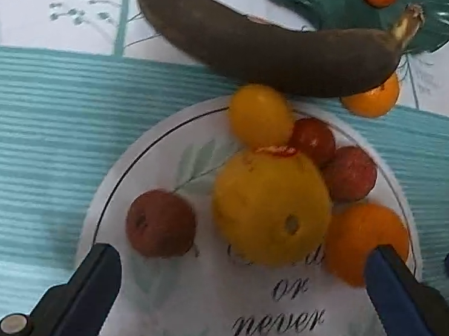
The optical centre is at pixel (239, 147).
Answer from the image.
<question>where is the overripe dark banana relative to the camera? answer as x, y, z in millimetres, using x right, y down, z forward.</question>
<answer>(44, -43, 171)</answer>
